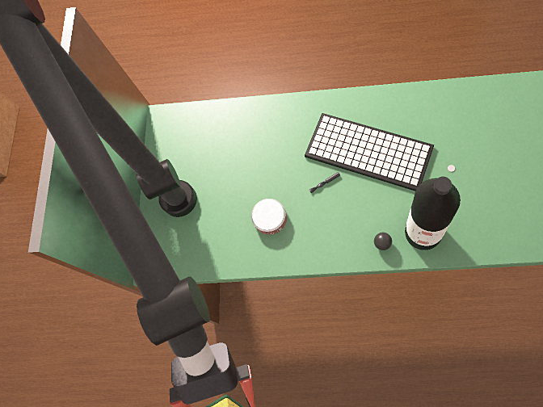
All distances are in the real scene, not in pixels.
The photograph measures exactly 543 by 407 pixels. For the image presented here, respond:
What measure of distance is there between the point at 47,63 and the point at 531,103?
3.627 feet

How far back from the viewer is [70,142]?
682 millimetres

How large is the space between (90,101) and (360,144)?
25.97 inches

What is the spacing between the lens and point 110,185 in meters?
0.685

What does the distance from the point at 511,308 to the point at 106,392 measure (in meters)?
1.572

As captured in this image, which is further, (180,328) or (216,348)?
(216,348)

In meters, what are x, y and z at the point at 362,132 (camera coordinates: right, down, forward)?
(0.233, -0.181, 1.269)

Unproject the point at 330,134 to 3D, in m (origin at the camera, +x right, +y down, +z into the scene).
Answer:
(0.154, -0.179, 1.286)

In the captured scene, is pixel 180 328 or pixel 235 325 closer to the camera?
pixel 180 328

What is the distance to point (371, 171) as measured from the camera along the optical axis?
1230mm

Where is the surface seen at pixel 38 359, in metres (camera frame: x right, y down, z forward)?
(-0.925, 0.622, 2.063)

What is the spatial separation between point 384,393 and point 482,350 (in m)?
0.393

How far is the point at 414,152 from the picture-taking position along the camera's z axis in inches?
48.32

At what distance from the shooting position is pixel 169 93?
2.389 m

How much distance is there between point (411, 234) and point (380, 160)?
0.226 metres

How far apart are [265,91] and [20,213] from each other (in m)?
1.219

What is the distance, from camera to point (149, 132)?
1.396 m

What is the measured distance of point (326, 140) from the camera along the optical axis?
4.195 feet

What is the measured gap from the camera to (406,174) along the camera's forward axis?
3.973ft

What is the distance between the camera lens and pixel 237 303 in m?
1.998

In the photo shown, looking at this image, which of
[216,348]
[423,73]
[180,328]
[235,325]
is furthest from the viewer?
[423,73]

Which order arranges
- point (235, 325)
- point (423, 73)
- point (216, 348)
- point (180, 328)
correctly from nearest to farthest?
1. point (180, 328)
2. point (216, 348)
3. point (235, 325)
4. point (423, 73)
